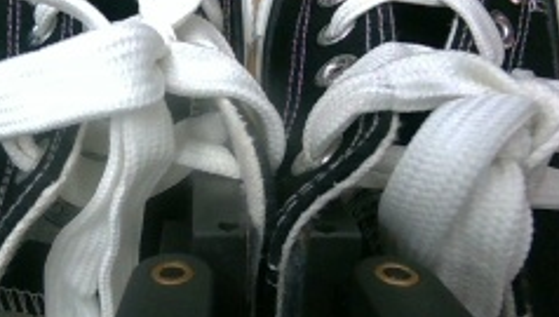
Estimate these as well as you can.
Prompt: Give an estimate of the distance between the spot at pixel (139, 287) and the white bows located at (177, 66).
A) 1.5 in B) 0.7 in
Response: A

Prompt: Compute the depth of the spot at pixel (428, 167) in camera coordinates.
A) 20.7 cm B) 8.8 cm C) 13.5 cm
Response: B

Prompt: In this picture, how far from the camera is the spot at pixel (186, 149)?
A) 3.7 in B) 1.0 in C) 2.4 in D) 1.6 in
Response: A

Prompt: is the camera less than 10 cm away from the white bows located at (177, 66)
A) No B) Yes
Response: B

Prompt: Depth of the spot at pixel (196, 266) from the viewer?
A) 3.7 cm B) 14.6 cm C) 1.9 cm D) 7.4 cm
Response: D

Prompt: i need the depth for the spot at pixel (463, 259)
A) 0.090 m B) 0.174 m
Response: A

